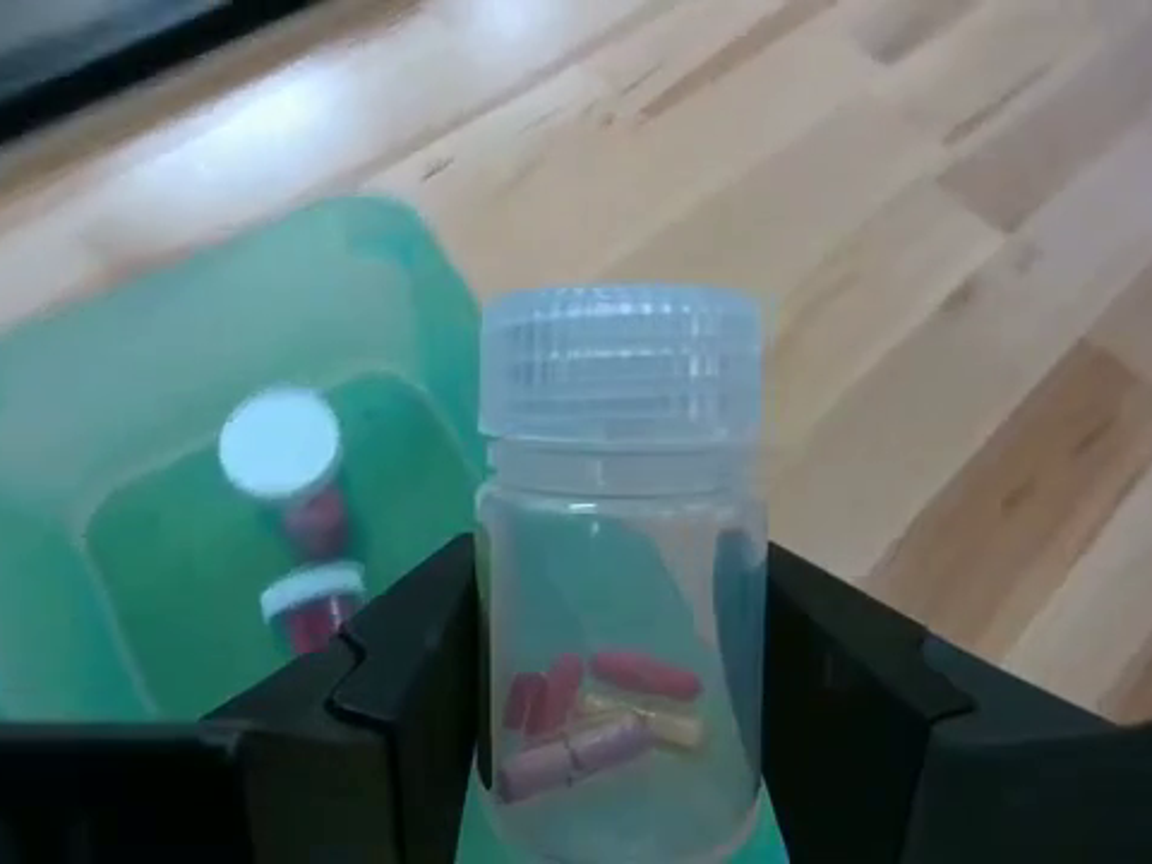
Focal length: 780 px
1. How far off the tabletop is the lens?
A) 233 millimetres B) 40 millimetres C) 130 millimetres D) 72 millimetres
A)
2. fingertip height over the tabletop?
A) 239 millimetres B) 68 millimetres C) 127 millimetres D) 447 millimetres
C)
